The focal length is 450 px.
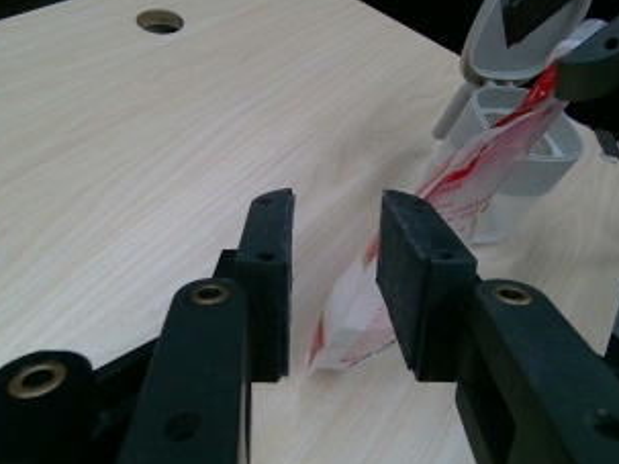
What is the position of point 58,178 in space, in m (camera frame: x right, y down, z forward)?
(-0.186, -0.039, 0.326)

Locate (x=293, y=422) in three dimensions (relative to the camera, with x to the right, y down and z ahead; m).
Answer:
(-0.010, 0.111, 0.258)

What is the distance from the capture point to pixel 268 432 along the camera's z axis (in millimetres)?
252

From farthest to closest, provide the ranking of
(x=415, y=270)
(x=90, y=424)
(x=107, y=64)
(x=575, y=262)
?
(x=107, y=64), (x=575, y=262), (x=415, y=270), (x=90, y=424)

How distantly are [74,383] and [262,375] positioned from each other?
0.121 feet

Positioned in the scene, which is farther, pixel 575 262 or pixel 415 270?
pixel 575 262

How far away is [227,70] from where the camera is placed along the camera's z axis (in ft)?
1.46

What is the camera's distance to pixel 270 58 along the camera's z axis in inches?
18.51

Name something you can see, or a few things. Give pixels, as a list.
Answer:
- pouch (352, 317)

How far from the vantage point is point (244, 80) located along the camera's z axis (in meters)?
0.44

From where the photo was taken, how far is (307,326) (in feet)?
0.97

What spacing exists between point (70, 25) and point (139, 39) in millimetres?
68

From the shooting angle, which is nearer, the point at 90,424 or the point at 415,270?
the point at 90,424

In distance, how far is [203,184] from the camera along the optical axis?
0.35m

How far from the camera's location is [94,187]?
329mm

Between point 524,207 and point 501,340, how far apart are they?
0.988ft

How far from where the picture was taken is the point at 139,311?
0.917ft

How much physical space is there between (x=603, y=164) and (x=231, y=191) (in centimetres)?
39.9
